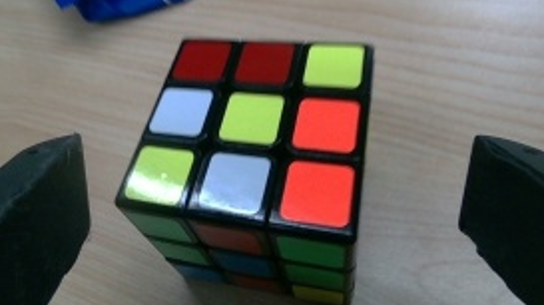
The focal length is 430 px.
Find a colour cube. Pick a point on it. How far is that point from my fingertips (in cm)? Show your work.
Where the fingertips would meet: pixel (272, 152), depth: about 11.2 cm
Colour cube: pixel (238, 196), depth: about 9.6 cm
Ahead = object depth - fingertip depth = 9.6 - 11.2 = -1.6 cm
Right of the fingertips: about -0.9 cm
Down from the fingertips: about 0.9 cm
Straight-line distance = sqrt(ahead^2 + right^2 + down^2) = sqrt((-1.6)^2 + (-0.9)^2 + 0.9^2) = 2.0 cm
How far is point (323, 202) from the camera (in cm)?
9.2
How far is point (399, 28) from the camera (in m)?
0.193
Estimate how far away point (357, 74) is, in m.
0.109
